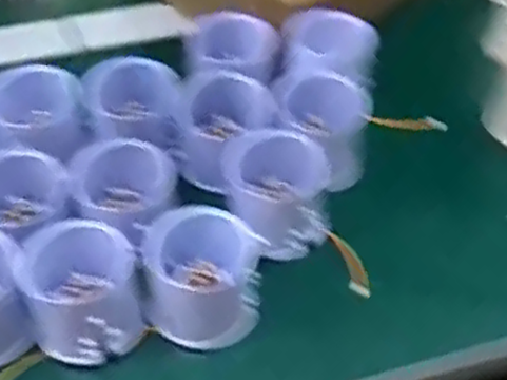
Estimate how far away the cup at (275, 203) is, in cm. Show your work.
Edges: (275, 129), (275, 260)
Real size ~ 7.5 cm
Apparent size = 260 - 129 = 131 px
Focal length ~ 790 px
Distance from the camera = focal length * real size / apparent size = 790 * 7.5 / 131 = 45.2 cm
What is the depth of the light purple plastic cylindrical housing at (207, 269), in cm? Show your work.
Edges: (200, 205), (200, 350)
Real size ~ 7.7 cm
Apparent size = 350 - 205 = 145 px
Distance from the camera = focal length * real size / apparent size = 790 * 7.7 / 145 = 42.0 cm
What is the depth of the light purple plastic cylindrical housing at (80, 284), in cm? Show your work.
Edges: (80, 219), (80, 366)
Real size ~ 7.5 cm
Apparent size = 366 - 219 = 147 px
Distance from the camera = focal length * real size / apparent size = 790 * 7.5 / 147 = 40.3 cm
